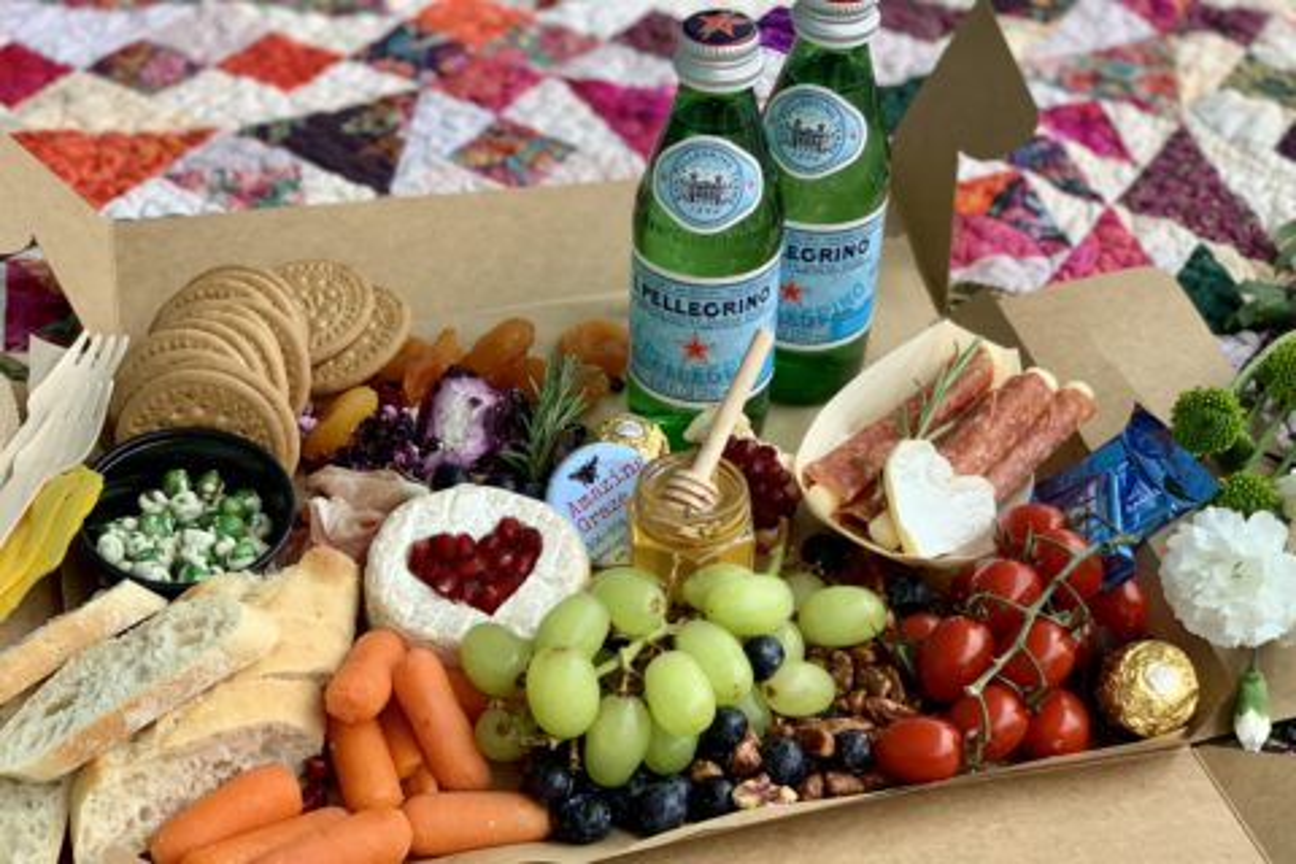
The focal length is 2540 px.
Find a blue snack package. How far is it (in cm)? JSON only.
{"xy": [1129, 490], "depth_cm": 90.1}
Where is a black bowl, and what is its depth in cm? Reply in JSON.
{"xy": [195, 460], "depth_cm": 90.4}
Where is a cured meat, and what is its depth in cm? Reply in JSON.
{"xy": [884, 433], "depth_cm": 92.8}
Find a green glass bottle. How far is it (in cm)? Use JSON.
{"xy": [706, 233], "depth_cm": 89.6}
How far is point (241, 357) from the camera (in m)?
0.919
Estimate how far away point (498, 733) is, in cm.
82.8
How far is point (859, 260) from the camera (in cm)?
94.9
